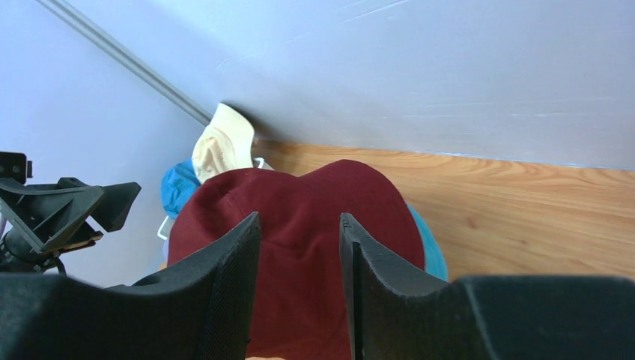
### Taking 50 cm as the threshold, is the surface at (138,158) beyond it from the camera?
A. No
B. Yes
B

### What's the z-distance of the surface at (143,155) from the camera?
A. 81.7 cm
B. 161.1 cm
A

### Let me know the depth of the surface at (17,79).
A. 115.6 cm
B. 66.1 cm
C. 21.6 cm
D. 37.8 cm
B

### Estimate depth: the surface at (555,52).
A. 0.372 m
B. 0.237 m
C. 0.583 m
B

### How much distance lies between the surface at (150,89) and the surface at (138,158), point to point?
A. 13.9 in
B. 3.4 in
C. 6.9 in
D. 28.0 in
C

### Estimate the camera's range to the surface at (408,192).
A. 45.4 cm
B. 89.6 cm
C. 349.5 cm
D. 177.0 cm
A

